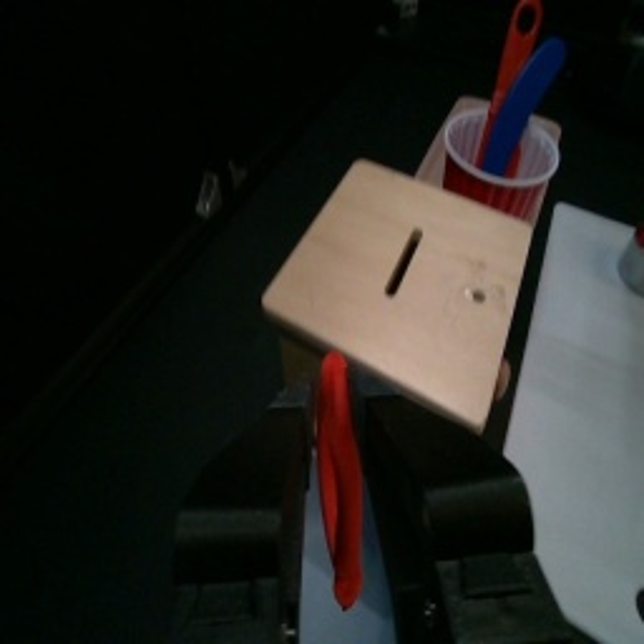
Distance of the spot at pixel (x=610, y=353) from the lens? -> About 33.6 centimeters.
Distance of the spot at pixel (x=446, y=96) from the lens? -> About 56.8 centimeters.
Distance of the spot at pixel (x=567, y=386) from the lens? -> About 32.1 centimeters.
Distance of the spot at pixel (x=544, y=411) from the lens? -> About 31.0 centimeters.
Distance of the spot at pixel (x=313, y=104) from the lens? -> About 57.1 centimeters.
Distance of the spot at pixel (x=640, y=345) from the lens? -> About 33.9 centimeters.
